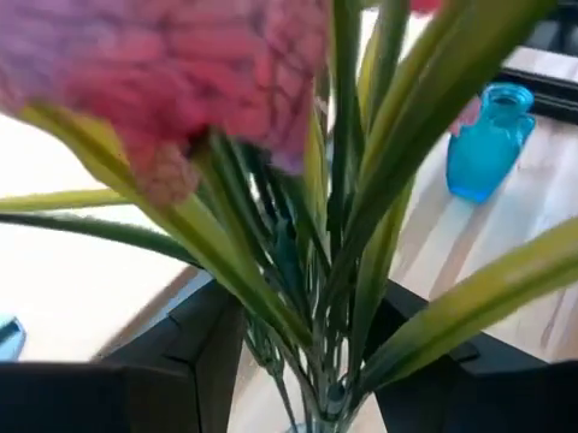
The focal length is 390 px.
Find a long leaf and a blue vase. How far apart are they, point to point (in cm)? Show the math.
Long leaf: pixel (499, 286), depth ≈ 6.9 cm
Blue vase: pixel (485, 149), depth ≈ 40.3 cm
Gap in the image plane ≈ 20.5 cm
Depth gap = 40.3 − 6.9 = 33.4 cm
Total distance = √(gap in the image plane² + depth gap²) = √(20.5² + 33.4²) = 39.2 cm
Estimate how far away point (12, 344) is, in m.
0.402
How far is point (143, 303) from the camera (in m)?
0.420
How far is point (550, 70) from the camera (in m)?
0.584
